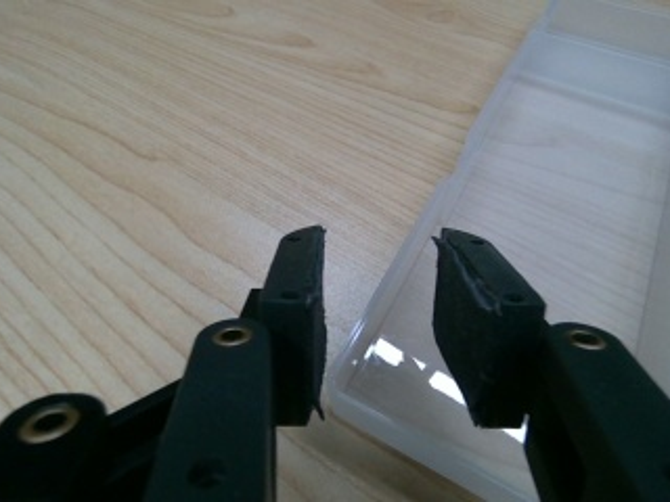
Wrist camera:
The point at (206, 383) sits 6.2 cm from the camera.
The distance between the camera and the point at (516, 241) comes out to 14.8 cm.
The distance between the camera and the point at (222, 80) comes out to 19.7 cm.
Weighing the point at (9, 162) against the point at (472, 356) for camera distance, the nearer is the point at (472, 356).
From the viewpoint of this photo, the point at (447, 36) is 21.6 cm away.
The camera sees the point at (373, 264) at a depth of 14.3 cm.
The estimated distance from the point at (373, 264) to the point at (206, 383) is 8.8 cm.
